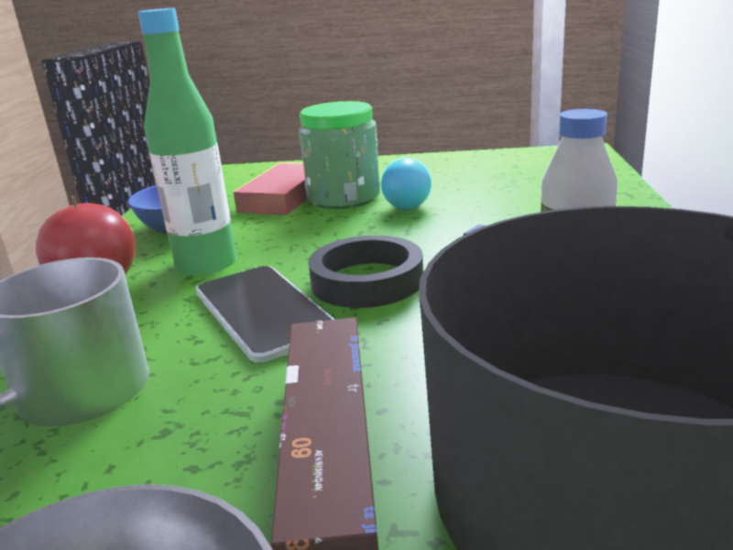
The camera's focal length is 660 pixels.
The distance between the camera and the box at [324, 445] comes out to 322 millimeters.
The distance between the camera and the jar at [340, 155] comes out to 728 millimeters.
The distance between the camera and the phone at [258, 310] comes out to 527 millimeters.
The distance between the camera and the ball at [406, 183] comes out to 705 millimeters.
The distance between the camera and the point at [629, 144] comes out to 1670 millimeters.
The distance between the camera and the point at [87, 470] comes out to 379 millimeters.
Measured from the camera, the point at [81, 186] is 2475 millimeters away.
